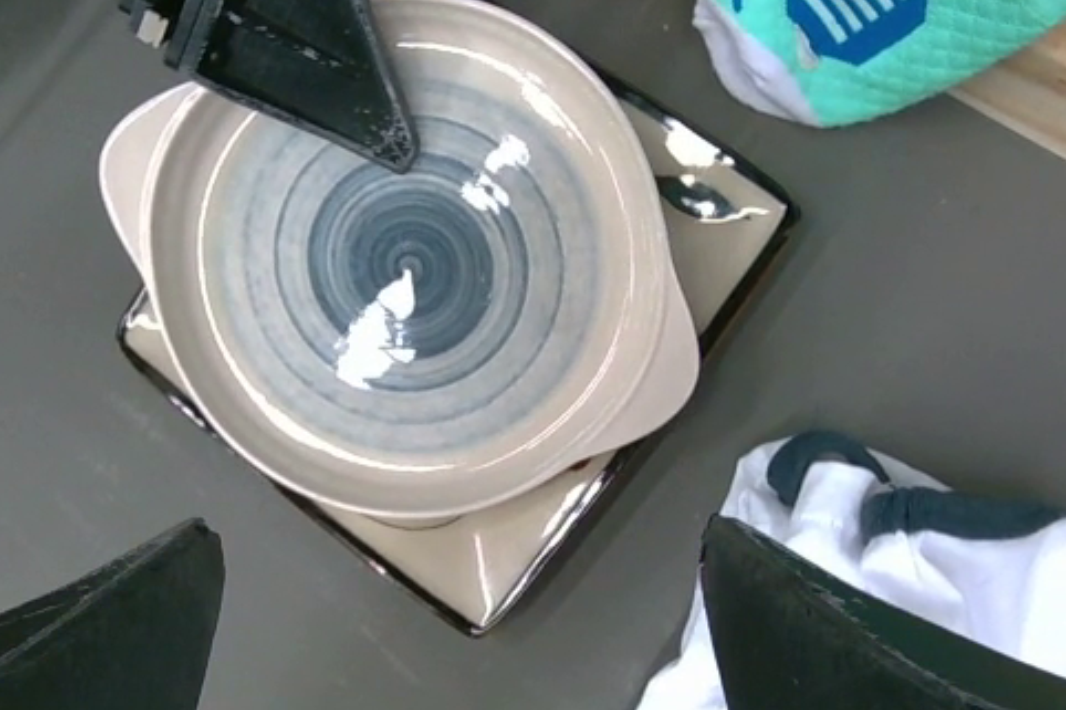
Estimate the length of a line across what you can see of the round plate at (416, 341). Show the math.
Physical span ≈ 18.3 cm
Edge pixels: (190, 386), (636, 140)
Span in the image = sqrt((636 - 190)^2 + (386 - 140)^2) = 509 px
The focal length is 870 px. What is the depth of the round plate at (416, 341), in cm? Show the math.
Depth = focal length * physical span / span in the image = 870 * 18.3 / 509 = 31.3 cm
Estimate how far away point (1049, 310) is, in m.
0.321
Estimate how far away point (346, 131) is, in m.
0.295
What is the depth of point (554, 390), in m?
0.320
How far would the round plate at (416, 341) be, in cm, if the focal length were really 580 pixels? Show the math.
Depth = focal length * physical span / span in the image = 580 * 18.3 / 509 = 20.9 cm
